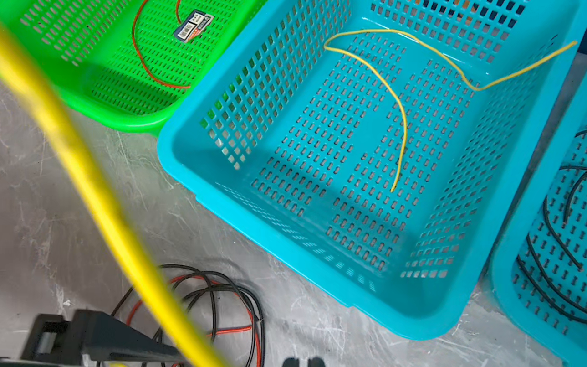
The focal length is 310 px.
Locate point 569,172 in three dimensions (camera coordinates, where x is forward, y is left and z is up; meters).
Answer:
(0.321, -0.303, 0.011)

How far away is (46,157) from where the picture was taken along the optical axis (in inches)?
15.99

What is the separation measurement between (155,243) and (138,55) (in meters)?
0.251

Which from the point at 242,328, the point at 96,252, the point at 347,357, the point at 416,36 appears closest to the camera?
the point at 347,357

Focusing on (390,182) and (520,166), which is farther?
(390,182)

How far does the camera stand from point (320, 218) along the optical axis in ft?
1.092

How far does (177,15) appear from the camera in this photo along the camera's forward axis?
45.2cm

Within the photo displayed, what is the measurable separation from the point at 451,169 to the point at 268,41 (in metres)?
0.232

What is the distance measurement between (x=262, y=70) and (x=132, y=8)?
28.3cm

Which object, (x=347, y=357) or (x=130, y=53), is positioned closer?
(x=347, y=357)

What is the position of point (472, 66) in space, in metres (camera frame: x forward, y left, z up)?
(0.379, -0.225, 0.135)

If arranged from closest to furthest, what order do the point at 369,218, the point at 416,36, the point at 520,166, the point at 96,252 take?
1. the point at 520,166
2. the point at 369,218
3. the point at 96,252
4. the point at 416,36

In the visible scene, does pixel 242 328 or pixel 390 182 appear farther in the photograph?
pixel 390 182

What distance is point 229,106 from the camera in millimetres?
313

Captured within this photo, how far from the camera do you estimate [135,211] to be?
0.364 m

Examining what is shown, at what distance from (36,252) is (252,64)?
0.312m

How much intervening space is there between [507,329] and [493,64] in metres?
0.281

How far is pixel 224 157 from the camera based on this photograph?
1.070 feet

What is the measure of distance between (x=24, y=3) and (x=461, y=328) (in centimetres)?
57.2

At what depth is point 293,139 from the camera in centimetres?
37.3

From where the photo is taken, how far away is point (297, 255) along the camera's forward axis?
21.9 cm

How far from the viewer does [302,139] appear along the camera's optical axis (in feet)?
1.231

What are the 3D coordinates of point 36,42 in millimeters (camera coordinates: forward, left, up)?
(390, 304, 155)
